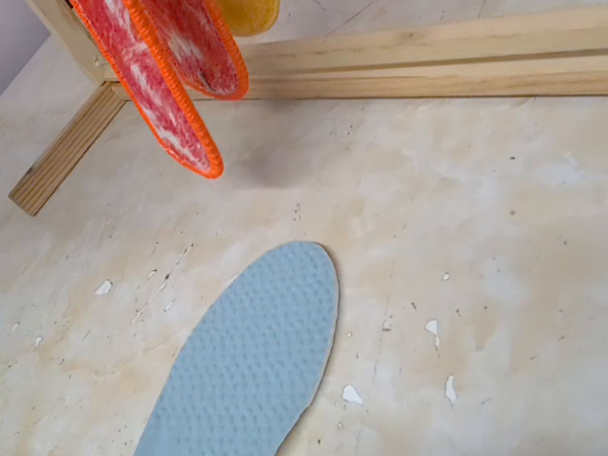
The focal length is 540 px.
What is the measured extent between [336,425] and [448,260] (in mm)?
84

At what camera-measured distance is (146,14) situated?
0.220 m

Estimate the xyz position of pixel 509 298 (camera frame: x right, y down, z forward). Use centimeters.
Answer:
(8.2, 2.7, 21.7)

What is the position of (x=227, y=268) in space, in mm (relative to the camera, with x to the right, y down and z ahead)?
(-45, 22, 308)

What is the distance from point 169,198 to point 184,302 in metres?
0.098

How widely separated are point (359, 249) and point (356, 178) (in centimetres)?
5.0

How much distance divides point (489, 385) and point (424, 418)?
0.026 meters

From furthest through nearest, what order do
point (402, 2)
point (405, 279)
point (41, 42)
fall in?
point (41, 42)
point (402, 2)
point (405, 279)

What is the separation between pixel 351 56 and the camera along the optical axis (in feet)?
1.049

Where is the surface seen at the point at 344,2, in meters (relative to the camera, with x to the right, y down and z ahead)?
(0.030, -0.159, 0.432)

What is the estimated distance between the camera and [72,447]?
27.5cm

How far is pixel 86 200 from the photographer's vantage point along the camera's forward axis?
1.421 ft

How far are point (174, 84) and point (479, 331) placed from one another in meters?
0.159

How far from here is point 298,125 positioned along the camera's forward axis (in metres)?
0.363

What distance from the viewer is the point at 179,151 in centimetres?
26.8

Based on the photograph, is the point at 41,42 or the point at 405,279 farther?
the point at 41,42

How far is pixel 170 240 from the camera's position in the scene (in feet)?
1.146

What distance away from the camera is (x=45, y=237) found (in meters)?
0.428

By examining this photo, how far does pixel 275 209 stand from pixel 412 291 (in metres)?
0.110

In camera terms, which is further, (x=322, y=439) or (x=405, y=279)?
(x=405, y=279)

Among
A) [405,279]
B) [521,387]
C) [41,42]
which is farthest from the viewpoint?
[41,42]

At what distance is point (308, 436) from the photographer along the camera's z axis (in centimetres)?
21.7
